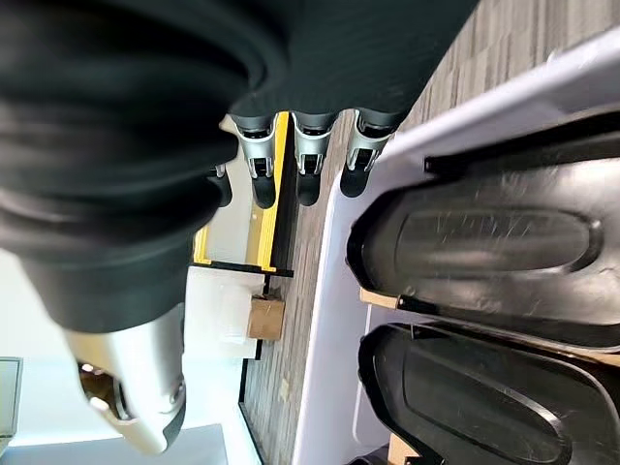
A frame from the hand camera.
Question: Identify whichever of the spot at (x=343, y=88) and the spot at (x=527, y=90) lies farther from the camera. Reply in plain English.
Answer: The spot at (x=527, y=90) is further away.

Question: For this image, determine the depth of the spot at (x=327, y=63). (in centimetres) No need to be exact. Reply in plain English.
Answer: I'd estimate 7 centimetres.

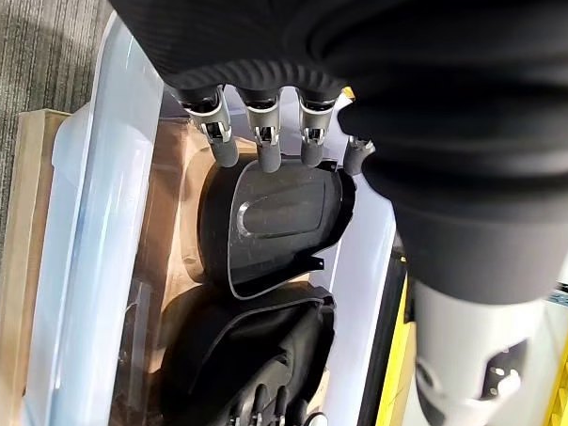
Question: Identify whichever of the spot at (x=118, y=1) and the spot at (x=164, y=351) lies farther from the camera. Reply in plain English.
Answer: The spot at (x=164, y=351) is further away.

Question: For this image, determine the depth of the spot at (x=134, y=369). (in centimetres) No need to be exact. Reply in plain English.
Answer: I'd estimate 21 centimetres.

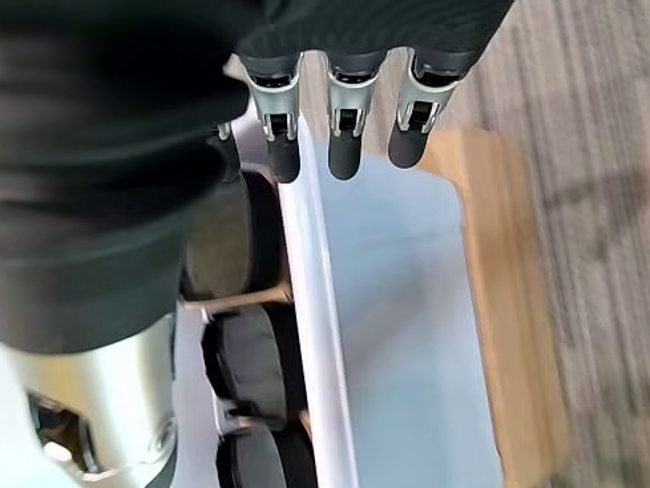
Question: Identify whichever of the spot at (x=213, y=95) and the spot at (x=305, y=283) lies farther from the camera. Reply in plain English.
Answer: The spot at (x=305, y=283) is further away.

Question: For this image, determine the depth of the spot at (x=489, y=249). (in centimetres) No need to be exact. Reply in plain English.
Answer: I'd estimate 41 centimetres.

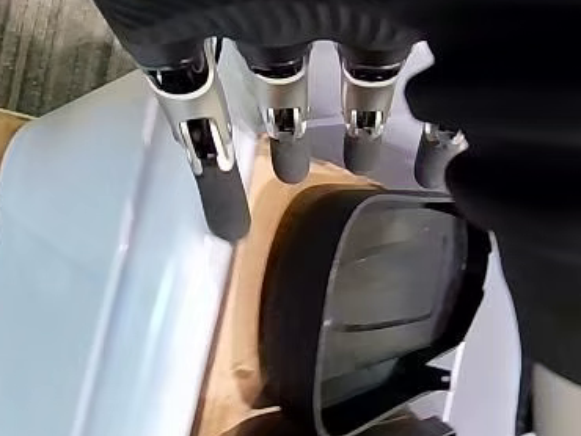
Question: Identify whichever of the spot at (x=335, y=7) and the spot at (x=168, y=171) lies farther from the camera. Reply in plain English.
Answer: The spot at (x=168, y=171) is further away.

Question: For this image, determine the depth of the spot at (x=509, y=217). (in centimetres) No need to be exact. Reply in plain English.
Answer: I'd estimate 6 centimetres.

